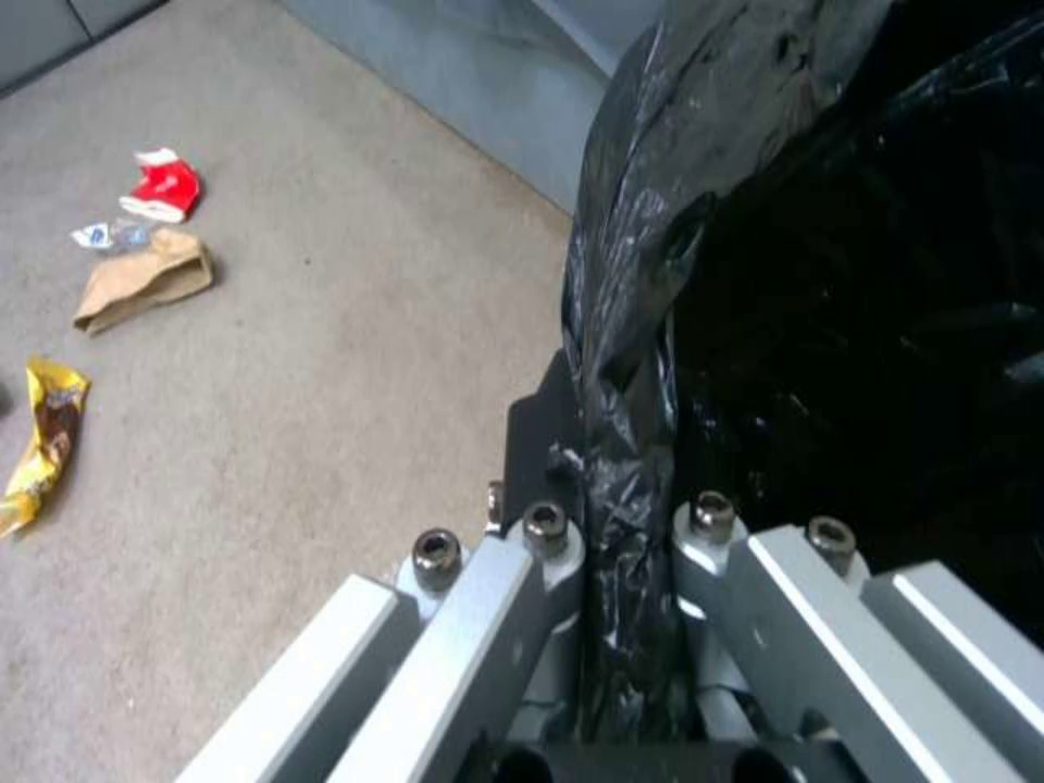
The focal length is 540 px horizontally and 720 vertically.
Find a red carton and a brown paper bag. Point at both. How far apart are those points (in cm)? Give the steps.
Red carton: at (162, 188), depth ≈ 86.0 cm
Brown paper bag: at (143, 282), depth ≈ 72.2 cm
Gap across the image ≈ 15.3 cm
Depth gap = 86.0 − 72.2 = 13.8 cm
Total distance = √(gap across the image² + depth gap²) = √(15.3² + 13.8²) = 20.6 cm
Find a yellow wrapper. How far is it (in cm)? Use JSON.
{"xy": [41, 440], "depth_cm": 63.4}
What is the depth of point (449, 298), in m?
0.655
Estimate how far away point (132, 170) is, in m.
0.967
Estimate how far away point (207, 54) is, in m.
1.159
